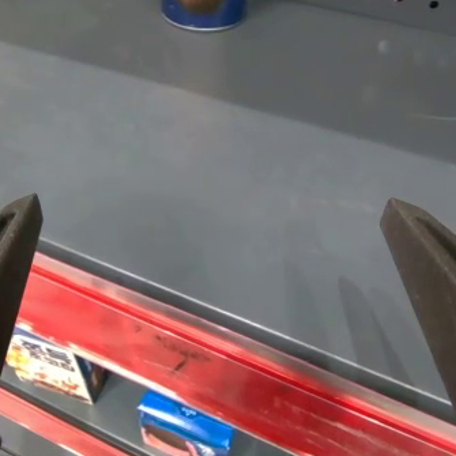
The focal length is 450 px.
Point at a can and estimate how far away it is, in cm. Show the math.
Pixel: (202, 2)
Endpoints: (162, 5), (245, 5)
Span in pixels = 245 - 162 = 83 px
Actual span: about 6.0 cm
Distance = focal length * actual span / span in pixels = 450 * 6.0 / 83 = 32.5 cm
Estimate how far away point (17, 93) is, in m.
0.270
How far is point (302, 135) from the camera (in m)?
0.255
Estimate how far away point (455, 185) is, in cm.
23.5
